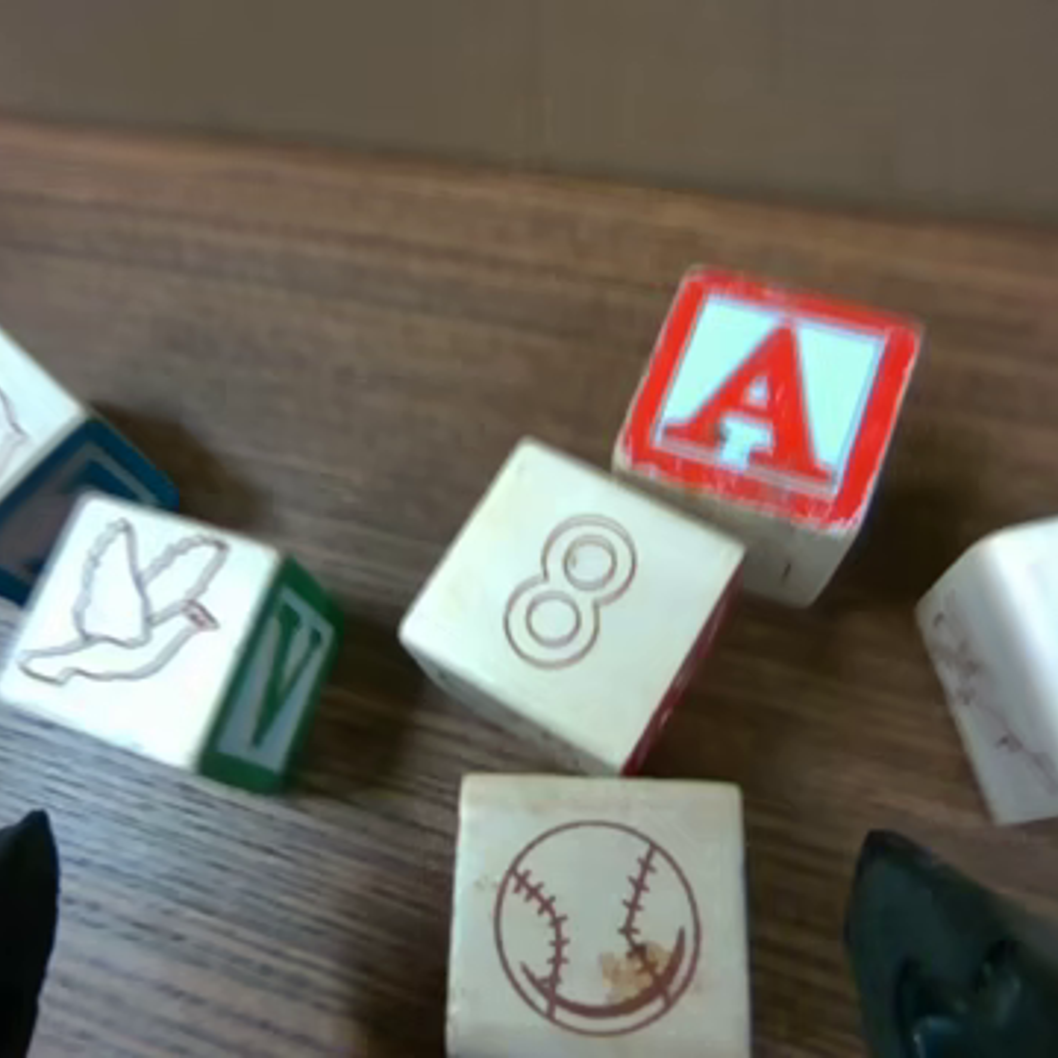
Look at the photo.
If a gradient fades the image to black at its top edge, which of the pale cube at column 562, row 618 or the circle at column 633, row 921 would be dimmed more? Answer: The pale cube.
Scanning this photo from bottom to top, which of the pale cube at column 562, row 618 or the circle at column 633, row 921 do you reach last? Answer: The pale cube.
